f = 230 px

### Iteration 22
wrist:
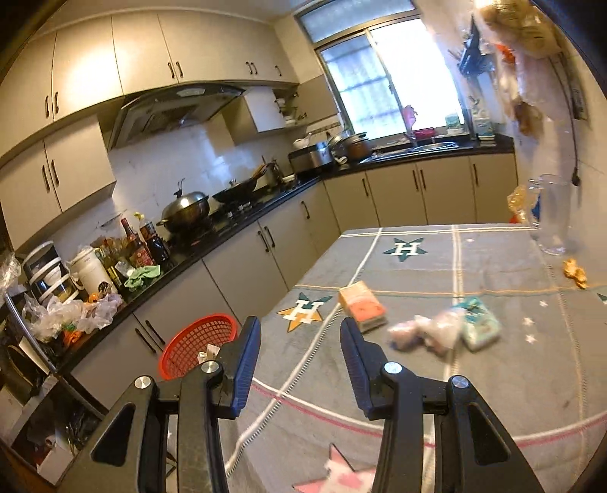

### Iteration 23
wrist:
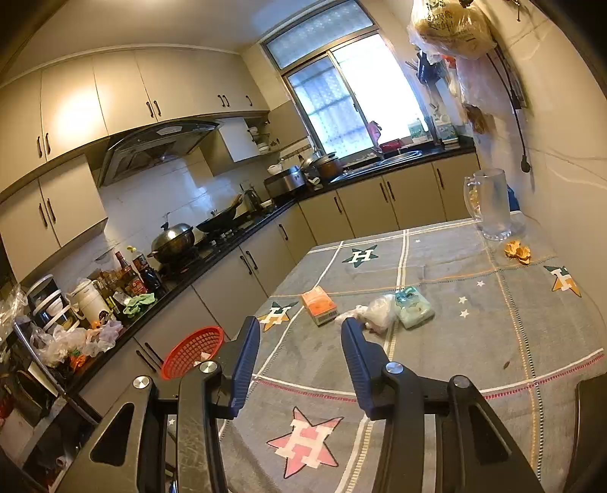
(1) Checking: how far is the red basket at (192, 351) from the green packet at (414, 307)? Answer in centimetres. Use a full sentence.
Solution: As the crow flies, the red basket at (192, 351) to the green packet at (414, 307) is 59.1 cm.
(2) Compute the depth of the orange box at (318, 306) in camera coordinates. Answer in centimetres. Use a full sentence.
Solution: Seen from the camera, the orange box at (318, 306) lies at a depth of 45.4 cm.
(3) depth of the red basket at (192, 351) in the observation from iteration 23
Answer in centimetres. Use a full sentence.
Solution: The distance from the camera to the red basket at (192, 351) in the observation from iteration 23 is 59.3 cm.
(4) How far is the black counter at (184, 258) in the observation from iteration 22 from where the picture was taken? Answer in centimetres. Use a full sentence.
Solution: The z-distance from the camera to the black counter at (184, 258) in the observation from iteration 22 is 92.3 cm.
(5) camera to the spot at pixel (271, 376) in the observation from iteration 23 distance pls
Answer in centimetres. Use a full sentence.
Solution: The depth of the spot at pixel (271, 376) in the observation from iteration 23 is 35.7 cm.
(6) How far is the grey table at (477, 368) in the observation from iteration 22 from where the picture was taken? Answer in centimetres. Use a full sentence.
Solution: The grey table at (477, 368) in the observation from iteration 22 is at a depth of 19.9 cm.
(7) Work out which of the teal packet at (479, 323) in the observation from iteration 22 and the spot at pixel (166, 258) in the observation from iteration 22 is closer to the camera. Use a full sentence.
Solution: Between the teal packet at (479, 323) in the observation from iteration 22 and the spot at pixel (166, 258) in the observation from iteration 22, the one closer to the camera is the teal packet at (479, 323) in the observation from iteration 22.
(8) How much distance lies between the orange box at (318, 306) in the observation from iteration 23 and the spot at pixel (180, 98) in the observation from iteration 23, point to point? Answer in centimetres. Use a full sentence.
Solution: The straight-line distance between the orange box at (318, 306) in the observation from iteration 23 and the spot at pixel (180, 98) in the observation from iteration 23 is 167.1 cm.
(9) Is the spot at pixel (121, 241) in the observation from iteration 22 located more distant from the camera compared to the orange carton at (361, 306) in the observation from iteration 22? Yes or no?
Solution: Yes
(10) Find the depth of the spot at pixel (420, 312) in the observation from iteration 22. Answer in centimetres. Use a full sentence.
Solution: The spot at pixel (420, 312) in the observation from iteration 22 sits 32.6 cm from the camera.
